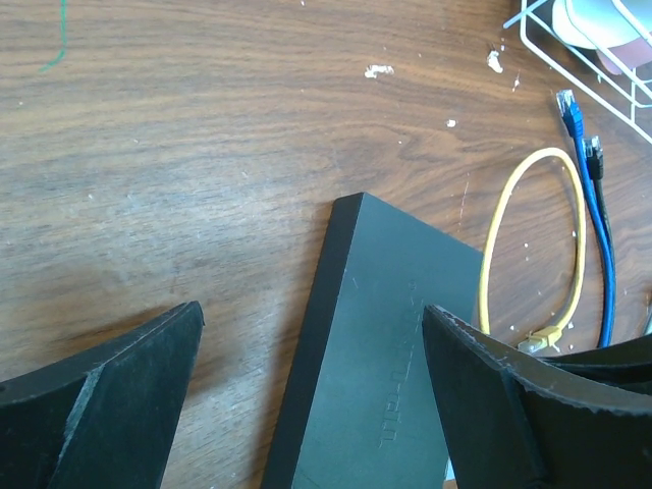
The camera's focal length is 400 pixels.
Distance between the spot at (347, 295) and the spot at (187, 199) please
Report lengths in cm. 8.4 cm
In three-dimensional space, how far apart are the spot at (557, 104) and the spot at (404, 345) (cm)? 29.0 cm
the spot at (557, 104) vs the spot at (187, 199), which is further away The spot at (557, 104)
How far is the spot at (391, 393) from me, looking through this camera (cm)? 20.0 cm
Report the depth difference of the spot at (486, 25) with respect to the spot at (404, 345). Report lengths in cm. 9.6 cm
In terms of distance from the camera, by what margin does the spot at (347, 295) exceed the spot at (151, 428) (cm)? 8.2 cm
